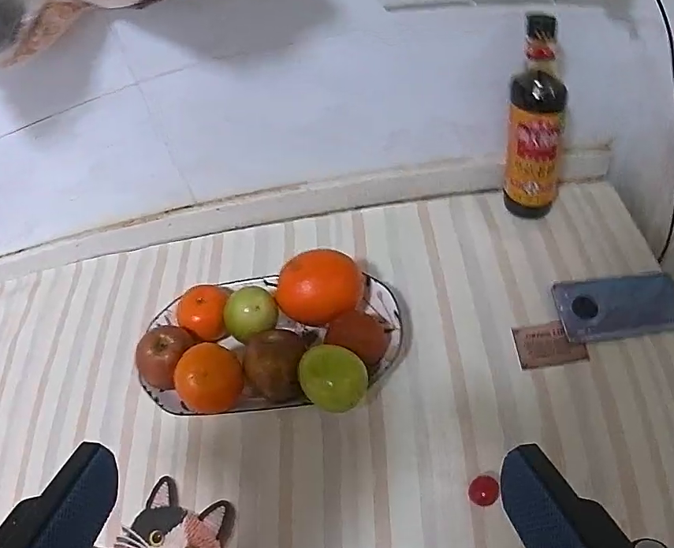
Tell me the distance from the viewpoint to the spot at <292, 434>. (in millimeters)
About 442mm.

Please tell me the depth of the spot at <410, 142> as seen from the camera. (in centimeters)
It's 56.3cm away.

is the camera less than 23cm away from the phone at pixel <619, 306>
No.

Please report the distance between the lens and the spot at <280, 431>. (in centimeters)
Somewhere near 44.5cm.

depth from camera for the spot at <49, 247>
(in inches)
Somewhere near 24.9in.

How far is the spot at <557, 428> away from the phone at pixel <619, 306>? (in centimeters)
I get 15.9cm.

